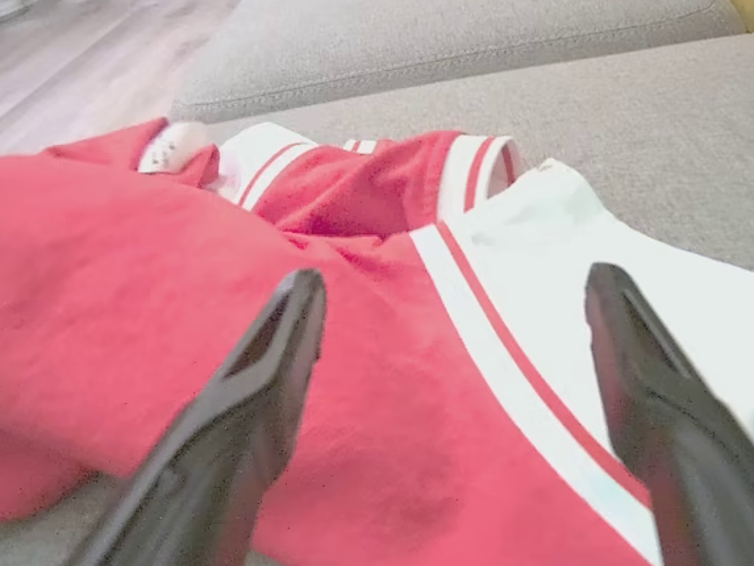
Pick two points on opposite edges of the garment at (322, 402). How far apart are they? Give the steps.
True size ~ 13.9 cm
Opposite edges: (284, 564), (386, 142)
Apparent size = sqrt((386 - 284)**2 + (564 - 142)**2) = 434 px
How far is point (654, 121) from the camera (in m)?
0.312
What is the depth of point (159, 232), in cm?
20.0
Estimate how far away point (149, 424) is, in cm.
16.7
